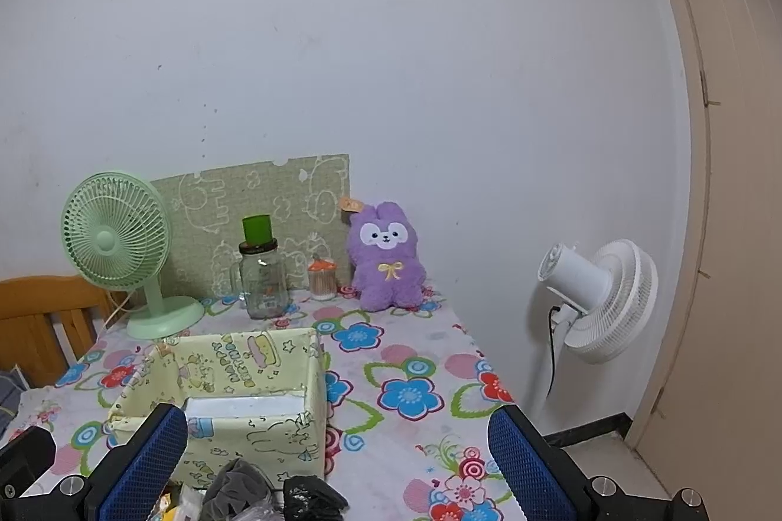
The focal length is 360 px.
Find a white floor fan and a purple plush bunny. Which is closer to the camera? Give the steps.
White floor fan: pixel (610, 292), depth ≈ 59.9 cm
Purple plush bunny: pixel (380, 241), depth ≈ 66.5 cm
Compare the depths: 59.9 < 66.5
Answer: white floor fan
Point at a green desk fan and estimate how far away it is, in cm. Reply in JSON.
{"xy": [114, 220], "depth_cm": 50.0}
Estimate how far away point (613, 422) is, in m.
1.075
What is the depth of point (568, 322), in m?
0.685
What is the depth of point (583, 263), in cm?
62.5
